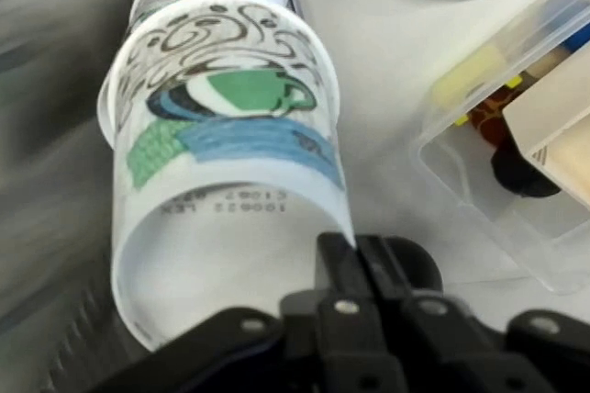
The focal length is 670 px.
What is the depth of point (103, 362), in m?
0.342
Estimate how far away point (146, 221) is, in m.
0.171
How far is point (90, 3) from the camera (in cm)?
42.0
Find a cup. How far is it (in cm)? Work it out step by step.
Pixel: (222, 85)
Edges: (115, 177), (338, 155)
Size in pixels = √((338 - 115)² + (177 - 155)²) = 224 px
Real size ≈ 6.3 cm
Distance = focal length × real size / size in pixels = 670 × 6.3 / 224 = 18.8 cm
